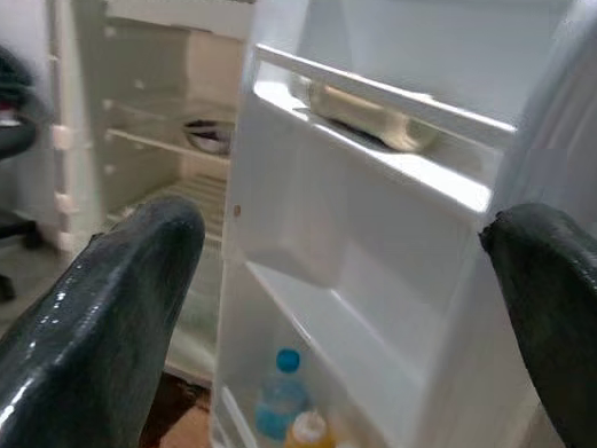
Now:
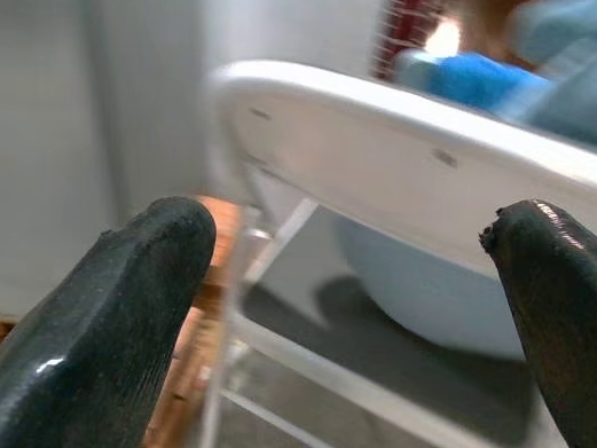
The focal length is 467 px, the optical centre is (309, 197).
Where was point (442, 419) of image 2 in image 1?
out of view
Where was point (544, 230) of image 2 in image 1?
on the gripper
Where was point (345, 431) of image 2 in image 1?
out of view
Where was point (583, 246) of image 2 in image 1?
on the gripper
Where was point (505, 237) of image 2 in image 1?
on the gripper
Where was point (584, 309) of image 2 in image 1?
on the gripper
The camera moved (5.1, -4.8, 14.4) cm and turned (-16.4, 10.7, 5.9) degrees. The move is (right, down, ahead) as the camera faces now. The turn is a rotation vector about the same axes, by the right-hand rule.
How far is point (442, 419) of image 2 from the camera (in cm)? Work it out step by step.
In image 1: out of view, so can't triangulate
Depth ≈ 47.6 cm
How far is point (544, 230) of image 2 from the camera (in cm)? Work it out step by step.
In image 1: it moves with the camera, so can't triangulate
Depth ≈ 8.4 cm
